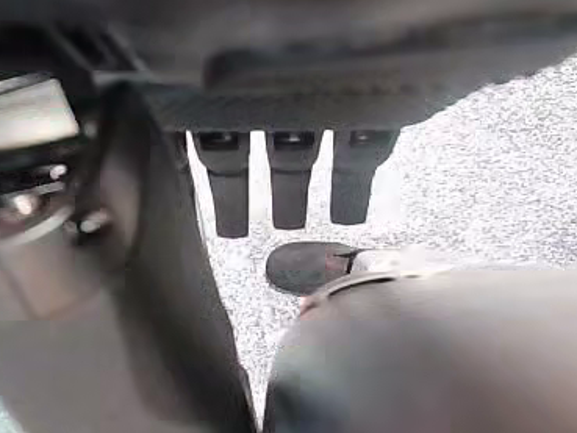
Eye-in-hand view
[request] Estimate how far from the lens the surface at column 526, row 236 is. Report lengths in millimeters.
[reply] It's roughly 644 mm from the lens.
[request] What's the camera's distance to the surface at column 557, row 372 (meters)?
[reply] Around 0.072 m.
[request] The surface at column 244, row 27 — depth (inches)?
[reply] It's roughly 2.3 in from the lens.
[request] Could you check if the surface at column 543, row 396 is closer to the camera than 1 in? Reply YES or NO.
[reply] NO
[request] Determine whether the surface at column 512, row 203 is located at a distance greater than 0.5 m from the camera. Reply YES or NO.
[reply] YES
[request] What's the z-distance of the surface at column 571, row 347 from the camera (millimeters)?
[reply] Around 76 mm.
